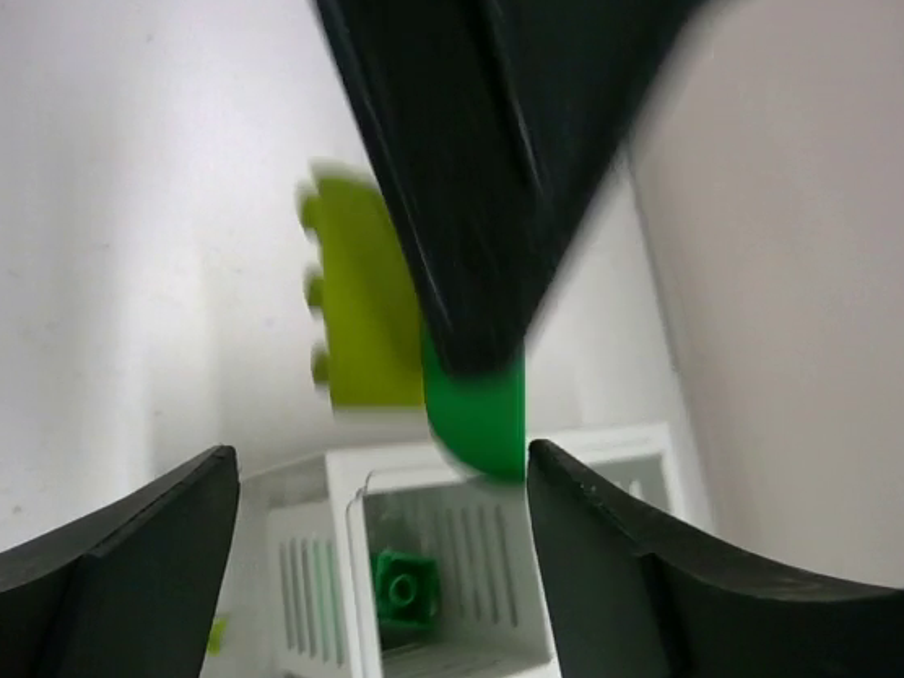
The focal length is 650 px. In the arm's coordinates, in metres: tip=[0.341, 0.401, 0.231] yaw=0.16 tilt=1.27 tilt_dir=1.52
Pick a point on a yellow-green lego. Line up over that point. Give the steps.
Yellow-green lego: at (371, 366)
Where the gripper would land: (382, 458)
Gap right in the image ≈ -0.018 m
Gap up in the image ≈ 0.012 m
Image right, in the arm's axes = (cos(yaw), sin(yaw)) = (cos(0.16), sin(0.16)) = (0.987, 0.159)
Image up, in the arm's axes = (-sin(yaw), cos(yaw)) = (-0.159, 0.987)
Move = gap right × image right + gap up × image up = -0.018 × (0.987, 0.159) + 0.012 × (-0.159, 0.987) = (-0.020, 0.009) m
Goal = tip + move = (0.341, 0.401) + (-0.020, 0.009) = (0.321, 0.410) m
Distance to move = √((-0.020)² + 0.009²) = 0.022 m
Lined up already (within 0.02 m)? 0.022 ≥ 0.02, so no
